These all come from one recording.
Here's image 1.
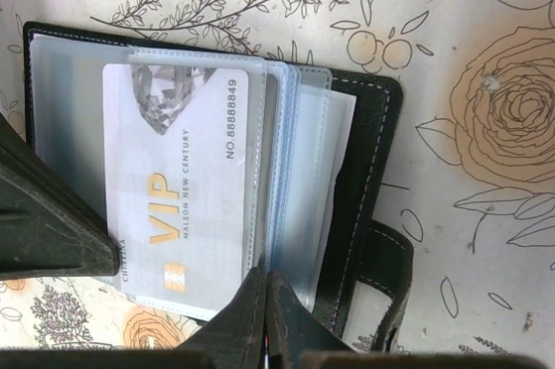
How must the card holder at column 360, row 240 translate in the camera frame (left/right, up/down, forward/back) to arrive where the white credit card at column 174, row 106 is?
2.3 inches to the left, 1.7 inches up, 0.1 inches forward
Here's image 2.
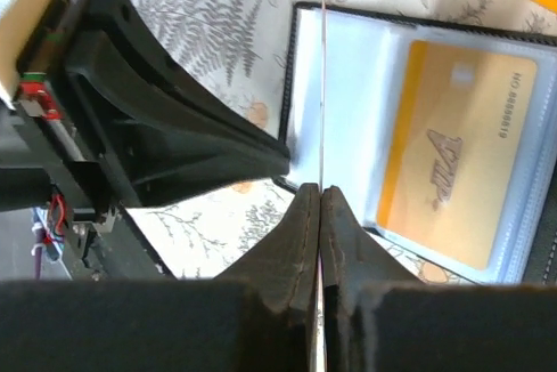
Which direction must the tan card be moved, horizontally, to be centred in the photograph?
left
